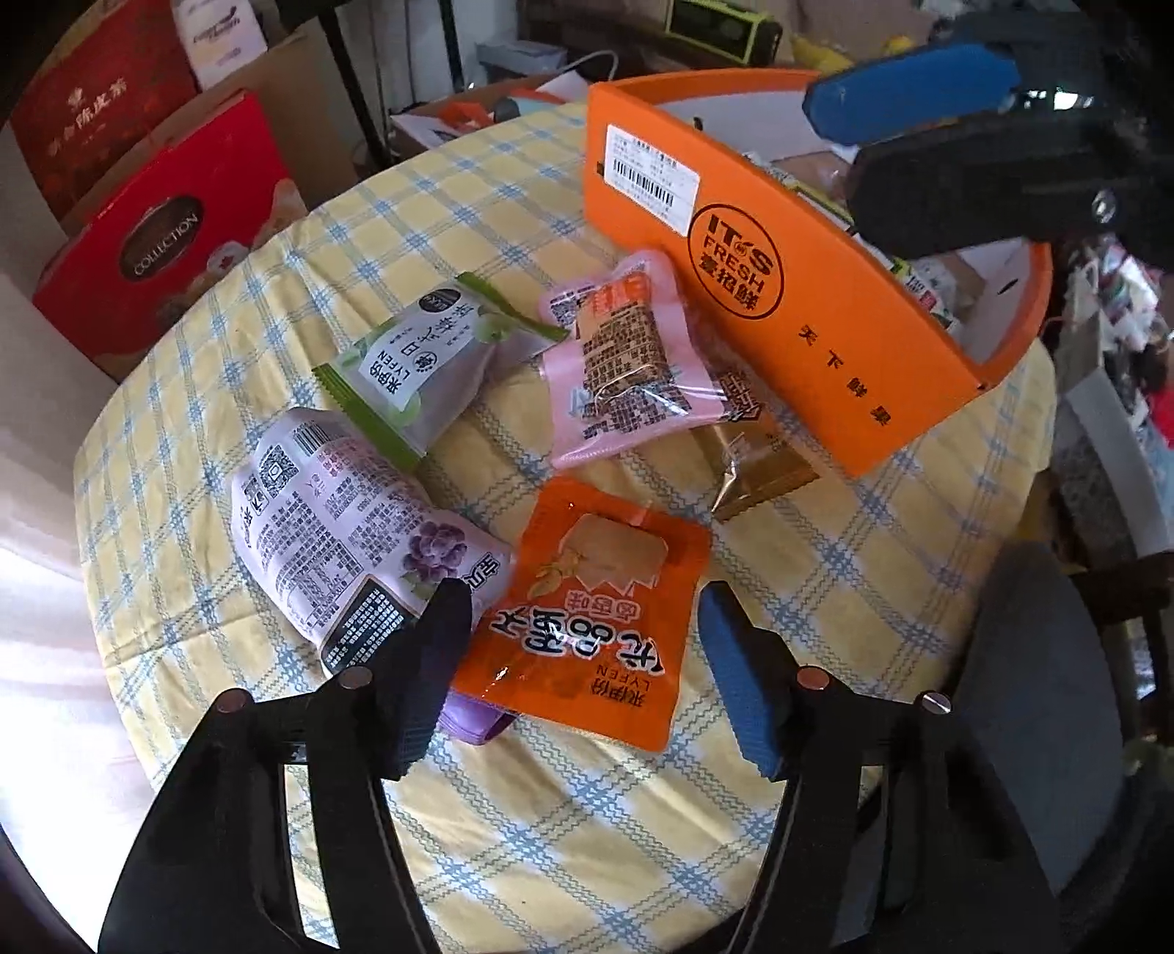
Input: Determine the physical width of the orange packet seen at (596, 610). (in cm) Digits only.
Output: 5.4
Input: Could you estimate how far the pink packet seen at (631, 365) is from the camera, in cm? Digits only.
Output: 14.7
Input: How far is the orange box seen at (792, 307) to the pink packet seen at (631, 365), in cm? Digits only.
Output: 5.8
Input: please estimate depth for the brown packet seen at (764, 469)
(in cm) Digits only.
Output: 13.6
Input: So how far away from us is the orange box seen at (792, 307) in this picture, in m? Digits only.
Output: 0.131
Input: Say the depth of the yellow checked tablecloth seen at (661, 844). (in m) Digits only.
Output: 0.107
